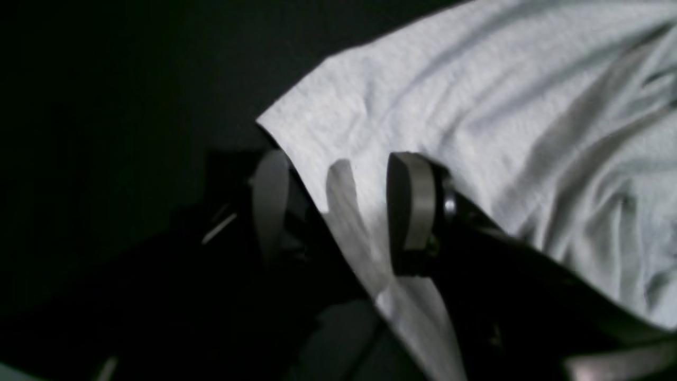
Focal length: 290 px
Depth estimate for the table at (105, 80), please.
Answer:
about 17.3 cm
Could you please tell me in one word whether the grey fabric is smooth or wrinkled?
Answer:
Wrinkled
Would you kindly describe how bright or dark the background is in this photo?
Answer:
The background is very dark, almost black.
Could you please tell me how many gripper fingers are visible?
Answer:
Two gripper fingers are visible.
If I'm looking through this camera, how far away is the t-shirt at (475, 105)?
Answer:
about 18.6 cm
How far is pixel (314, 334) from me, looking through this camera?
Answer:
about 18.0 cm
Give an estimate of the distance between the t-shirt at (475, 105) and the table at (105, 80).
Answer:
about 23.1 cm
